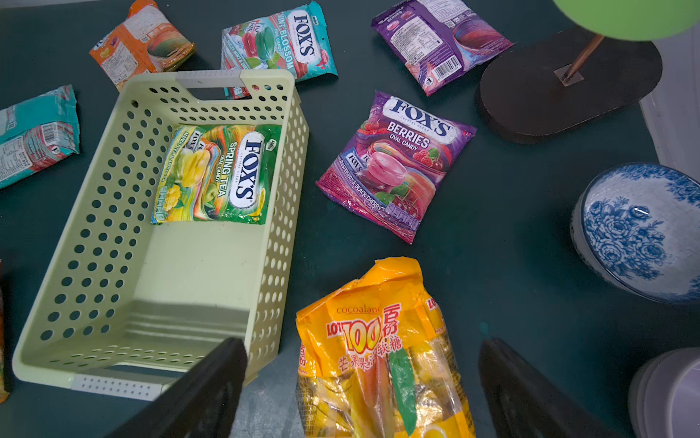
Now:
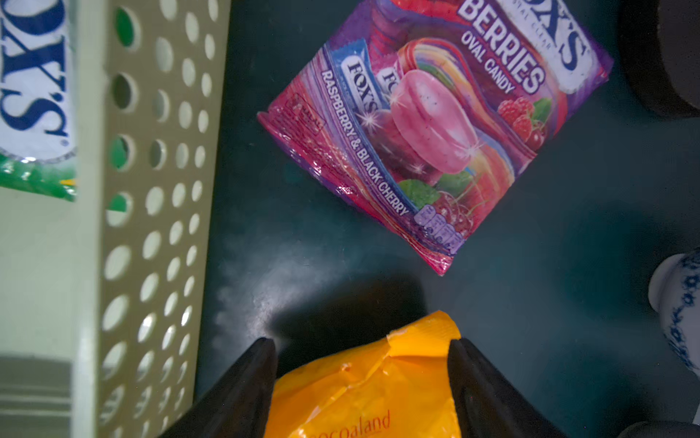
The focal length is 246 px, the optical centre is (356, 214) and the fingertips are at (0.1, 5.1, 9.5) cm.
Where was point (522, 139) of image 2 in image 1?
[428, 166]
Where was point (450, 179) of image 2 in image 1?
[397, 188]
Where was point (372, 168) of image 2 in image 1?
[362, 191]
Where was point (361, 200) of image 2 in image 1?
[359, 207]
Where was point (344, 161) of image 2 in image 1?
[350, 191]
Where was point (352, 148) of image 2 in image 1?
[352, 184]
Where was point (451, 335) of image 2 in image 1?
[412, 263]
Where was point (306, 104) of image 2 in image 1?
[333, 173]
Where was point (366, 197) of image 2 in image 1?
[361, 204]
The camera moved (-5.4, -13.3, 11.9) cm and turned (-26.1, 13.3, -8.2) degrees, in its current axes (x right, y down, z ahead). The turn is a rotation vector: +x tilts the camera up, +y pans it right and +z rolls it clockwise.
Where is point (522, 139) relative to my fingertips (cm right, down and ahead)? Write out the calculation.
Match in image 1: (428, 166)
Lens distortion: small
Corrected for the turn = (428, 166) rotated by (26.1, -13.3, 8.2) degrees = (393, 44)
Shift in x = 393 - 522 = -129 px
Pixels from centre = 393 - 356 = 37 px
Depth = (focal length × move right - pixels from centre × move ahead) / shift = (246 × (-5.4) - 37 × 11.9) / (-129) = (-1328.4 - 440.3) / (-129) = -1768.7 / (-129) = 13.7 cm
Right of the camera ≈ 9.2 cm
Down from the camera ≈ -3.9 cm
From the fingertips = (right, down, depth) - fingertips = (9.2, -3.9, 13.7) - (0.1, 5.1, 9.5) = (9.1, -9.0, 4.2) cm
Between the fingers? no
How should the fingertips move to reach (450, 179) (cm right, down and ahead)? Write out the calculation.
Match in image 1: (397, 188)
Lens distortion: small
Corrected for the turn = (397, 188) rotated by (26.1, -13.3, 8.2) degrees = (353, 64)
Shift in y = 64 - 179 = -115 px
Pixels from centre = 64 - 214 = -150 px
Depth = (focal length × move down - pixels from centre × move ahead) / shift = (246 × (-13.3) - (-150) × 11.9) / (-115) = (-3271.8 - (-1785)) / (-115) = -1486.8 / (-115) = 12.9 cm
Right of the camera ≈ 4.9 cm
Down from the camera ≈ -1.7 cm
From the fingertips = (right, down, depth) - fingertips = (4.9, -1.7, 12.9) - (0.1, 5.1, 9.5) = (4.8, -6.8, 3.4) cm
Between the fingers? no
